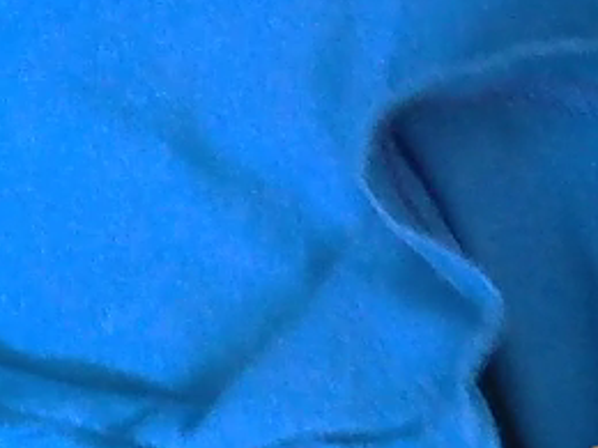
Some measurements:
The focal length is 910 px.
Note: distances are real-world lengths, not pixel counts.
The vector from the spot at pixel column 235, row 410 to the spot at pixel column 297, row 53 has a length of 70 millimeters.
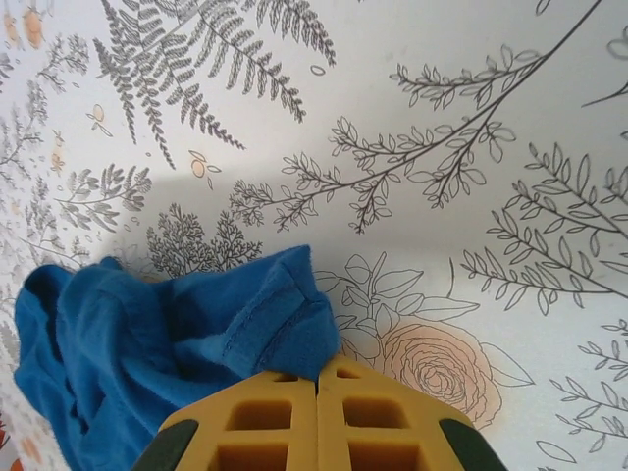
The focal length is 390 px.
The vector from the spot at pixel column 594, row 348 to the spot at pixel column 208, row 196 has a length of 136 millimeters.
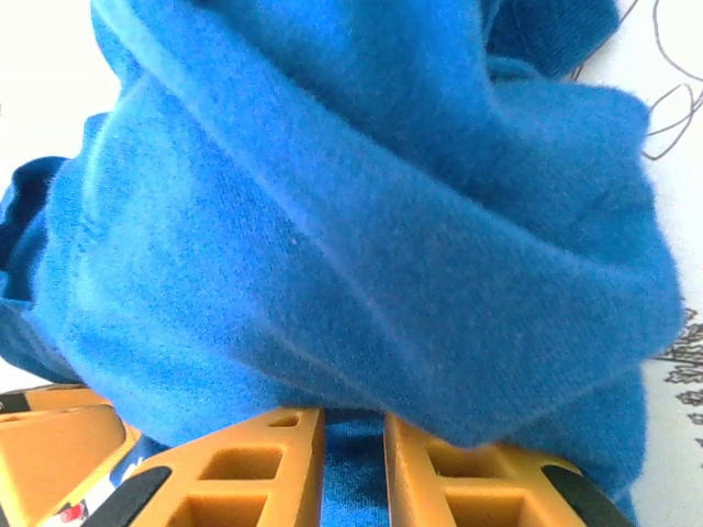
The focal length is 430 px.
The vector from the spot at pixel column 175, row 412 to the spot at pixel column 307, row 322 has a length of 40 millimeters.
